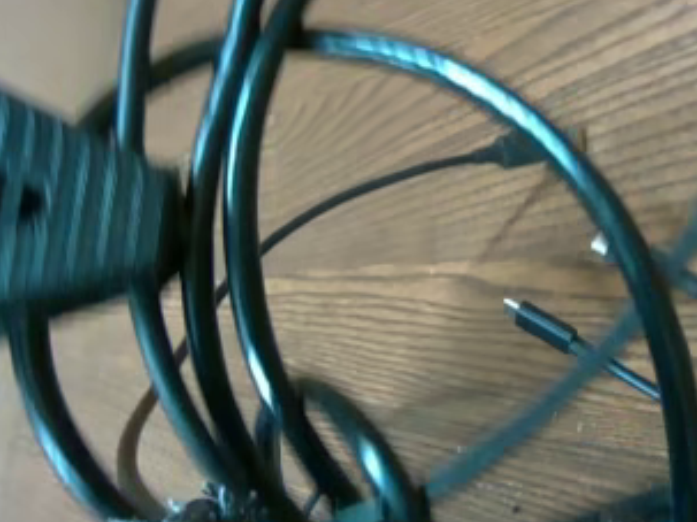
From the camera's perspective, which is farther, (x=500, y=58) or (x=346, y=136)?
(x=346, y=136)

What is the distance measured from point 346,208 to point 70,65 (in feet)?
2.11

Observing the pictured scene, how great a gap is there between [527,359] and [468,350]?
0.117ft

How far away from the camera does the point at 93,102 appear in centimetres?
96.5

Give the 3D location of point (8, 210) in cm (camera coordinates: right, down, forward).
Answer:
(-4.3, -0.6, 10.0)

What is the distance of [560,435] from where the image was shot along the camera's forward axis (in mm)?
284

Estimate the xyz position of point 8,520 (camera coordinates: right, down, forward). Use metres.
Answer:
(-0.369, 0.285, 0.852)

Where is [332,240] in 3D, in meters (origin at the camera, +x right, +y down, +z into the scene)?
(-0.008, -0.012, 0.450)

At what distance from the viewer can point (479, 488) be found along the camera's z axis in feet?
1.02

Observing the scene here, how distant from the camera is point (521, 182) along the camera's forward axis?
0.33 m

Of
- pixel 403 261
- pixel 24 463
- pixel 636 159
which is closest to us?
pixel 636 159

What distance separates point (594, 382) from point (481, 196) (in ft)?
0.37

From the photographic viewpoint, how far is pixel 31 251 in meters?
0.10

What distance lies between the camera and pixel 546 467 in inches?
11.24

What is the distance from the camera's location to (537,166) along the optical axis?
12.92 inches

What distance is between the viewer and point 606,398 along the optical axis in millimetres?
271

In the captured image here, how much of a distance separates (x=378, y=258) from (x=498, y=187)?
89 mm

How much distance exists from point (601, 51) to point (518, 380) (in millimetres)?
145

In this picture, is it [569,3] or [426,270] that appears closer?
[569,3]

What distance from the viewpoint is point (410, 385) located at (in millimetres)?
363

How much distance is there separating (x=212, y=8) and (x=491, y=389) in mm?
528

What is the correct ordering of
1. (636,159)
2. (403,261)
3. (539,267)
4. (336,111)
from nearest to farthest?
(636,159)
(539,267)
(403,261)
(336,111)

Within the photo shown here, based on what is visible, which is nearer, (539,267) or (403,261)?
(539,267)
